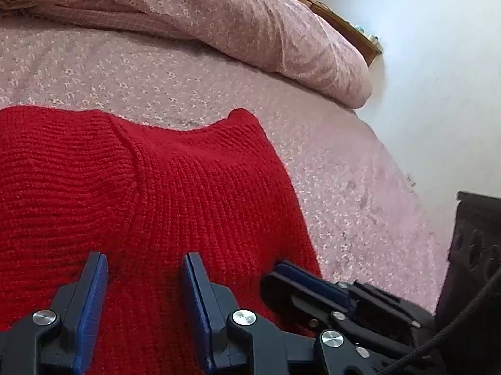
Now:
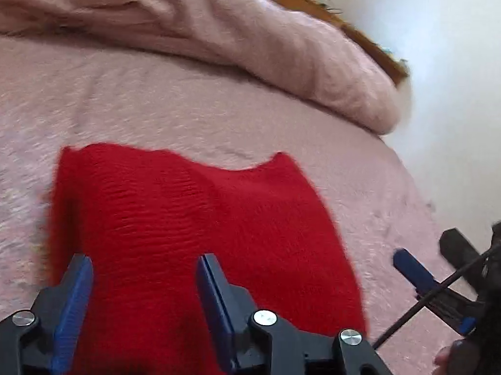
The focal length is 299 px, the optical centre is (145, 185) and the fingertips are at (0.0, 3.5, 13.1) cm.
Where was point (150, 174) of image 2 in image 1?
[64, 138]
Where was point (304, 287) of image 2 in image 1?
[254, 258]
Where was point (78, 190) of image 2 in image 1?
out of view
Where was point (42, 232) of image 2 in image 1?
out of view
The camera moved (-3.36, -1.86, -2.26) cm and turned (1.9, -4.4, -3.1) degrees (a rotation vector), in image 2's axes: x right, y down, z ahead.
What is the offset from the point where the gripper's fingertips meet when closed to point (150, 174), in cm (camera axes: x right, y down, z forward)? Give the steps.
Match in image 1: (64, 138)
Lens distortion: small
With the camera's turn undone = (64, 138) rotated by (-1.9, 4.4, 3.1) degrees = (91, 145)
Parallax in x = 91 - 150 = -59 px
Pixels from centre = 91 - 145 = -54 px
Depth = (focal length * move right - pixels from centre * move ahead) / parallax = (299 * (-3.36) - (-54) * (-2.26)) / (-59) = (-1004.64 - 122.04) / (-59) = -1126.68 / (-59) = 19.1 cm
Right of the camera = (x - centre x) * depth / focal length = (150 - 145) * 19.1 / 299 = 0.3 cm
Down from the camera = (y - centre y) * depth / focal length = (174 - 185) * 19.1 / 299 = -0.7 cm
Offset = (right, down, depth) - fingertips = (0.3, -0.7, 19.1) - (0.0, 3.5, 13.1) = (0.3, -4.2, 6.0) cm
Between the fingers? no
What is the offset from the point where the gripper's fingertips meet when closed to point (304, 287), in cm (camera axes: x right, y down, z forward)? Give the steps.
Match in image 1: (254, 258)
Lens distortion: too large to triangulate
Estimated depth ~ 16.4 cm
Right of the camera ~ 10.1 cm
Down from the camera ~ 6.5 cm
Offset = (right, down, depth) - fingertips = (10.1, 6.5, 16.4) - (0.0, 3.5, 13.1) = (10.1, 3.0, 3.3) cm
Between the fingers? no
